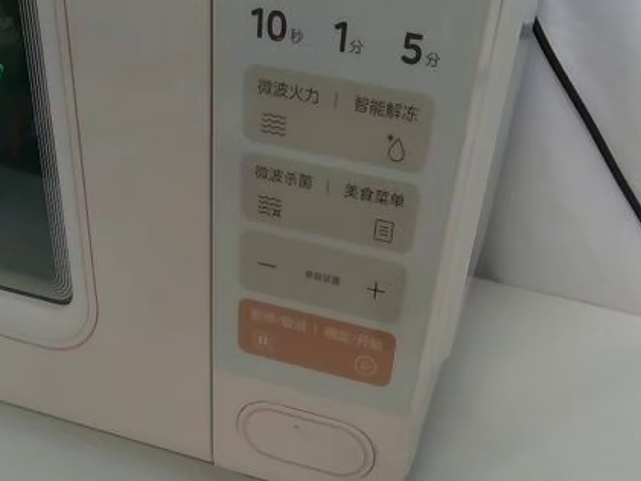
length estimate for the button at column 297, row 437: 58 millimetres
